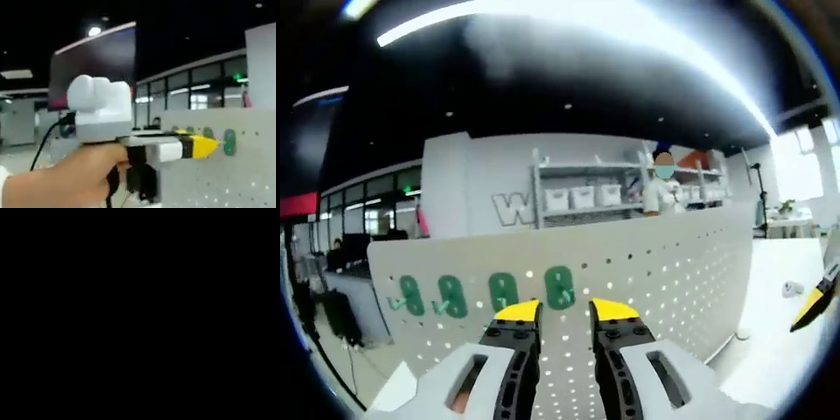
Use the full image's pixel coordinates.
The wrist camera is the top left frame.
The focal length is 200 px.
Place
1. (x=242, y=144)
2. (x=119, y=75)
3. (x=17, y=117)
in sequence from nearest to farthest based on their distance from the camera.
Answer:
(x=242, y=144), (x=119, y=75), (x=17, y=117)

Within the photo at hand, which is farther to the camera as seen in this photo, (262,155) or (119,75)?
(119,75)

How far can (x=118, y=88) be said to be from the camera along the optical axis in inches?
8.80

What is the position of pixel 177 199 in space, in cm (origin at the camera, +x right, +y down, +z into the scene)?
(8.8, 21.5, 41.4)

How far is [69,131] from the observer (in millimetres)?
4598

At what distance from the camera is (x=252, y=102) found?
102.26 inches

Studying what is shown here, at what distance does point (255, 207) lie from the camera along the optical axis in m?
0.23

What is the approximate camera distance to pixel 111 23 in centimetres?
300.7

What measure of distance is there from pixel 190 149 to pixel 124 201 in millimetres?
2681

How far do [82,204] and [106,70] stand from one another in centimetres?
70.4

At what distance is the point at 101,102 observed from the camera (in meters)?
0.21

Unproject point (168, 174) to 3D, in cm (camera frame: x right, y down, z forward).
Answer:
(7.1, 16.6, 45.2)

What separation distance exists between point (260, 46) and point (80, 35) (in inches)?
113.51

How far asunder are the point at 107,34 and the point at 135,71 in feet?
0.81

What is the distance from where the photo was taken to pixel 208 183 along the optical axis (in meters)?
0.34

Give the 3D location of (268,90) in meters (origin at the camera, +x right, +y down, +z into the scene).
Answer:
(1.775, -0.271, 2.365)

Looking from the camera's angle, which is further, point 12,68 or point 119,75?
point 12,68

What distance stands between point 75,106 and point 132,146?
7.8 centimetres

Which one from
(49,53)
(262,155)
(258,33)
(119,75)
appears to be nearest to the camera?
(262,155)

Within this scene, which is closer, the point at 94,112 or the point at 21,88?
the point at 94,112

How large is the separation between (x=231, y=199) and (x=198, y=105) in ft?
14.67

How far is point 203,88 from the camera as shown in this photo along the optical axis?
4.50 metres

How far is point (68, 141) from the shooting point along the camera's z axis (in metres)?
4.07
